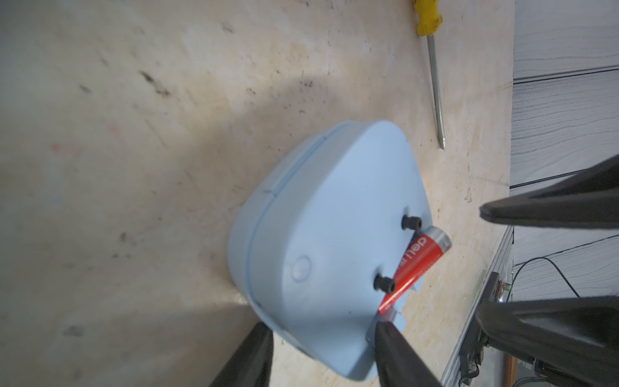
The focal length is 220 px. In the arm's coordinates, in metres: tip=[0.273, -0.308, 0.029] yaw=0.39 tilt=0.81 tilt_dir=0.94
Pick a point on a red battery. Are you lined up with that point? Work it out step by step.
Red battery: pixel (418, 257)
Going straight down, the gripper lands at: (317, 327)
Offset right in the image ≈ 0.040 m
Offset up in the image ≈ 0.027 m
Image right, in the arm's axes = (cos(yaw), sin(yaw)) = (cos(0.39), sin(0.39)) = (0.925, 0.380)
Image up, in the arm's axes = (-sin(yaw), cos(yaw)) = (-0.380, 0.925)
Move = offset right × image right + offset up × image up = 0.040 × (0.925, 0.380) + 0.027 × (-0.380, 0.925) = (0.027, 0.040) m
Goal = tip + move = (0.273, -0.308) + (0.027, 0.040) = (0.300, -0.268) m
Length of the move = √(0.027² + 0.040²) = 0.048 m
Lined up (within 0.02 m)? 0.048 ≥ 0.02, so no
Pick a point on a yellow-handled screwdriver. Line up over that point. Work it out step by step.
Yellow-handled screwdriver: pixel (435, 83)
Going straight down, the gripper lands at: (317, 327)
Offset right in the image ≈ 0.138 m
Offset up in the image ≈ 0.138 m
Image right, in the arm's axes = (cos(yaw), sin(yaw)) = (cos(0.39), sin(0.39)) = (0.925, 0.380)
Image up, in the arm's axes = (-sin(yaw), cos(yaw)) = (-0.380, 0.925)
Move = offset right × image right + offset up × image up = 0.138 × (0.925, 0.380) + 0.138 × (-0.380, 0.925) = (0.075, 0.180) m
Goal = tip + move = (0.273, -0.308) + (0.075, 0.180) = (0.348, -0.128) m
Length of the move = √(0.075² + 0.180²) = 0.195 m
Already lined up (within 0.02 m)? 0.195 ≥ 0.02, so no
